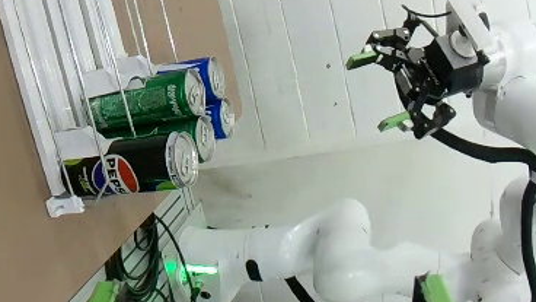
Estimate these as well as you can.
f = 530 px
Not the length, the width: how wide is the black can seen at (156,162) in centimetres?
5 cm
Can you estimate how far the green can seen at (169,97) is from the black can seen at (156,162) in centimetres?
9 cm
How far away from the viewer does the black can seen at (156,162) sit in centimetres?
49 cm
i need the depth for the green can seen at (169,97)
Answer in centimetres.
54 cm
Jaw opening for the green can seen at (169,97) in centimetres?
4 cm
